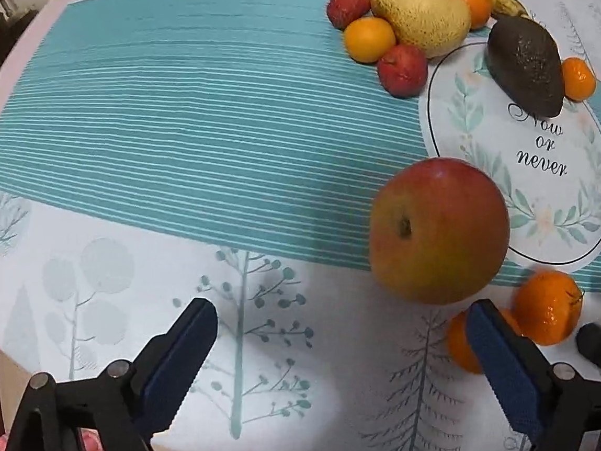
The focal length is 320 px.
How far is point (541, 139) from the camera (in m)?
0.21
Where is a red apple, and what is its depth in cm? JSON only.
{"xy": [439, 233], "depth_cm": 11.9}
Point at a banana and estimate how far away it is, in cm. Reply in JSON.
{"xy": [503, 2], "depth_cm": 21.5}
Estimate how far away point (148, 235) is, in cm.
16.3
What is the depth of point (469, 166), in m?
0.13
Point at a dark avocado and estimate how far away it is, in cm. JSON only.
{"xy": [523, 58], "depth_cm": 17.6}
